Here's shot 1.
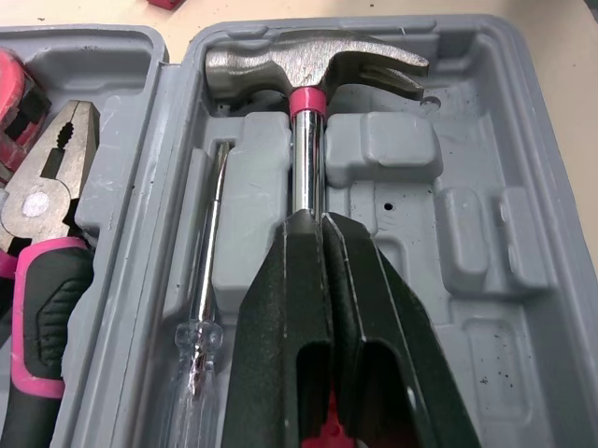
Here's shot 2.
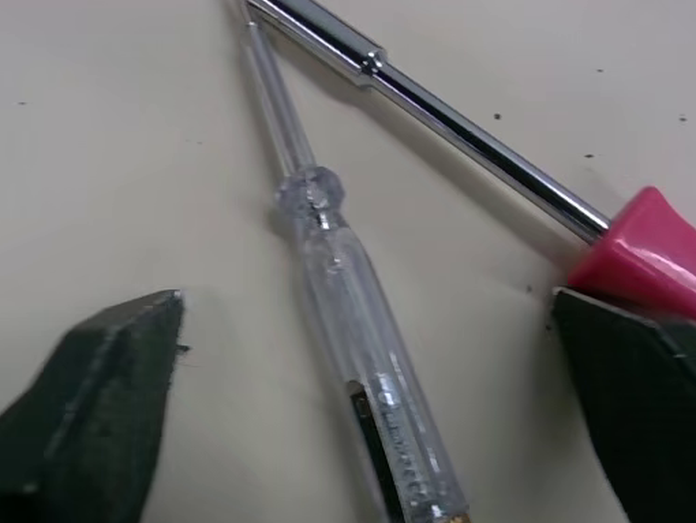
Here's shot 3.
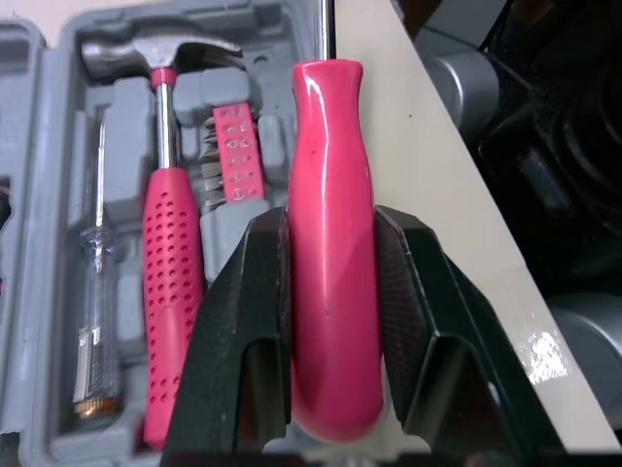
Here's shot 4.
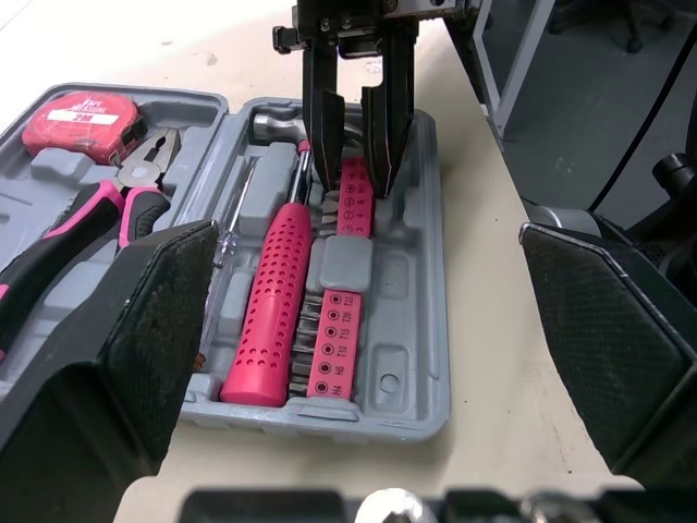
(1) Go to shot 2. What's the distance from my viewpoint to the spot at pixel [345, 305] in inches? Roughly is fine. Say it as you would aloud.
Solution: four inches
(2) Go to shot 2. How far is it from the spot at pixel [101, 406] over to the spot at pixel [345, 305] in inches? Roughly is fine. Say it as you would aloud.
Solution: two inches
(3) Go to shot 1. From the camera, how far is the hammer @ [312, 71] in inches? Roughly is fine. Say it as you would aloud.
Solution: five inches
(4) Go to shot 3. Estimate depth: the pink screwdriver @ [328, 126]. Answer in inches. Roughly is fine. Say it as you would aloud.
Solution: four inches
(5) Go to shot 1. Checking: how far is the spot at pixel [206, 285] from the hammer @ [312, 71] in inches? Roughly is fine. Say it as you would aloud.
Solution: three inches
